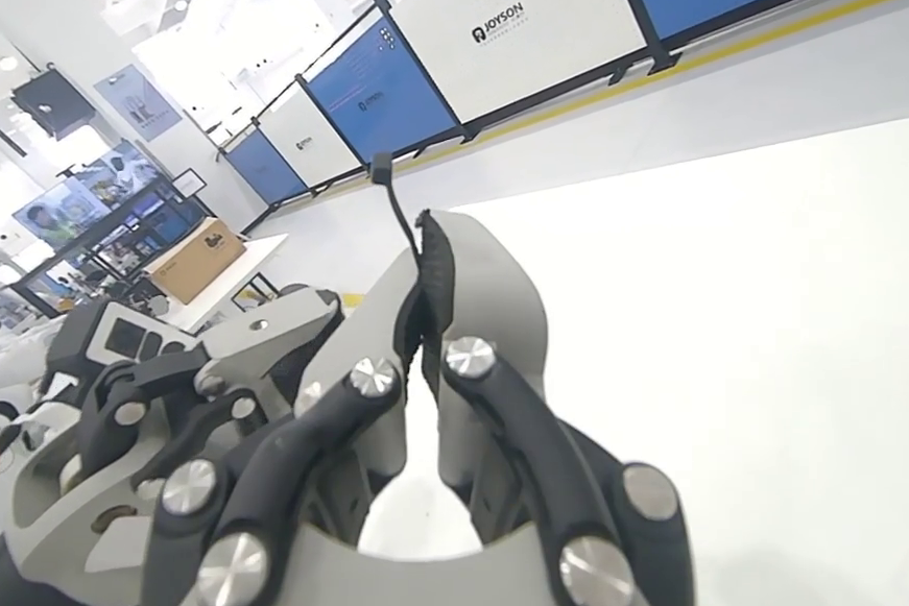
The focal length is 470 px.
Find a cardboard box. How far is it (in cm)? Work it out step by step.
Location: (209, 249)
Edge pixels: (163, 289), (229, 228)
Span in the image = √((229 − 163)² + (289 − 228)²) = 90 px
Real span ≈ 29.4 cm
Depth = focal length × real span ÷ span in the image = 470 × 29.4 ÷ 90 = 153.5 cm
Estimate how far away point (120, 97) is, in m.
3.817
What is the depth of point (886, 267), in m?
0.263
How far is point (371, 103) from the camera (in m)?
3.441
